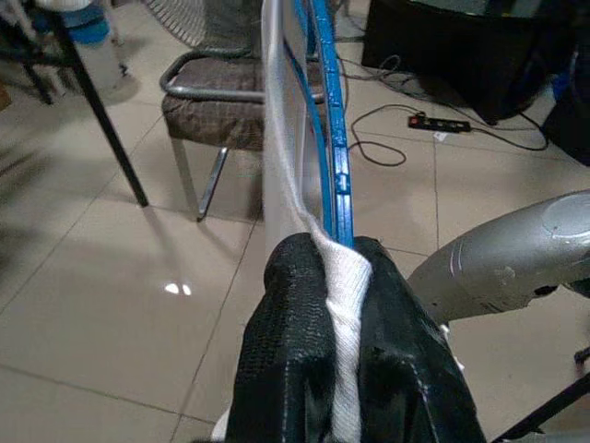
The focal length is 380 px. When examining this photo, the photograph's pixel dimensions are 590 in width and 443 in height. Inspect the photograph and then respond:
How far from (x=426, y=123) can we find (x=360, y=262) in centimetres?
142.6

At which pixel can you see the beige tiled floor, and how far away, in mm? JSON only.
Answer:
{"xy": [110, 304], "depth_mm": 899}

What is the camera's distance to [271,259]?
0.255 feet

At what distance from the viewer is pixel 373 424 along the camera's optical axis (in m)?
0.059

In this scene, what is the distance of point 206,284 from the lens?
94.5cm

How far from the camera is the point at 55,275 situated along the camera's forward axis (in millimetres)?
934

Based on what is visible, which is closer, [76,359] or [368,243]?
[368,243]

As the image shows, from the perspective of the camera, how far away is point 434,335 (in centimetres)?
6.1

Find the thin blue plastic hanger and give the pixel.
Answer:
(334, 138)

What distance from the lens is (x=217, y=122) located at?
0.826 metres

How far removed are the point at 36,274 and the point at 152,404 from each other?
458mm

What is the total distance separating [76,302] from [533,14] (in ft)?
4.852

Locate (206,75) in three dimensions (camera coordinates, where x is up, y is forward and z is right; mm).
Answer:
(346, 872, -211)

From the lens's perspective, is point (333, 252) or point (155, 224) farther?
point (155, 224)

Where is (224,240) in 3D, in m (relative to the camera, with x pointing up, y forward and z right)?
(-0.050, 1.032, -0.200)

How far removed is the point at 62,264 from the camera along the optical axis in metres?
0.954

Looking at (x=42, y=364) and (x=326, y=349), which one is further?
(x=42, y=364)

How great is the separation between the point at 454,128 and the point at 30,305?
4.613ft

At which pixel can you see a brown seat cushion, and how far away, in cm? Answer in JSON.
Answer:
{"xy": [230, 115], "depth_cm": 82.1}

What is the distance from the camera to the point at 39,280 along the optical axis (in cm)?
92.6
